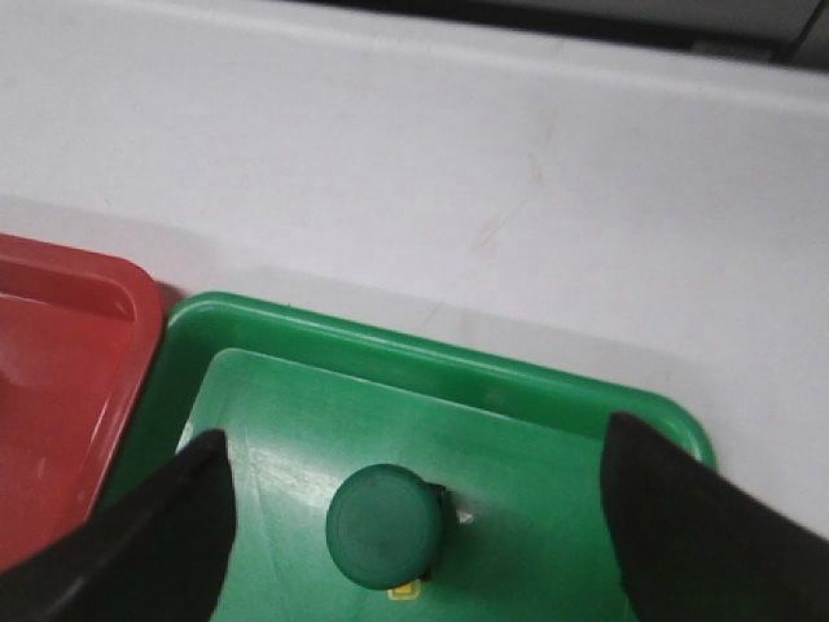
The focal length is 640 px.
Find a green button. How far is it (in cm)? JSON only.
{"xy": [384, 521], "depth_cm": 21.0}
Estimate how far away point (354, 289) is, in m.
0.325
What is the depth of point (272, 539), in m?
0.289
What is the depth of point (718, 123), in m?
0.336
